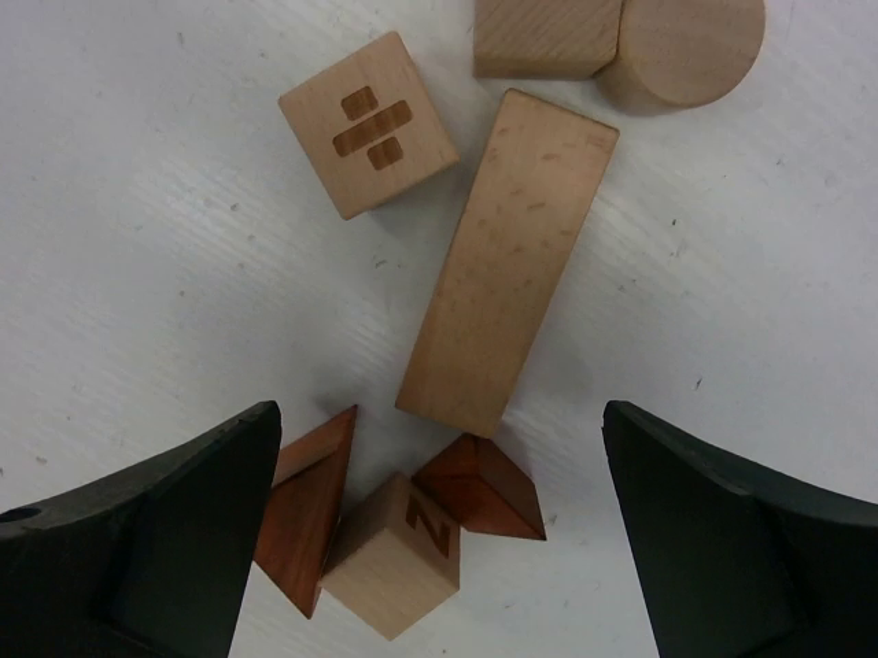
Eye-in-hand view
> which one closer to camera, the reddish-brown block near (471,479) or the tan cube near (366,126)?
the tan cube
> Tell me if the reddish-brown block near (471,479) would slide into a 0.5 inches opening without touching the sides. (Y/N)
N
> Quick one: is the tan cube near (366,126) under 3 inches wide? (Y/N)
Y
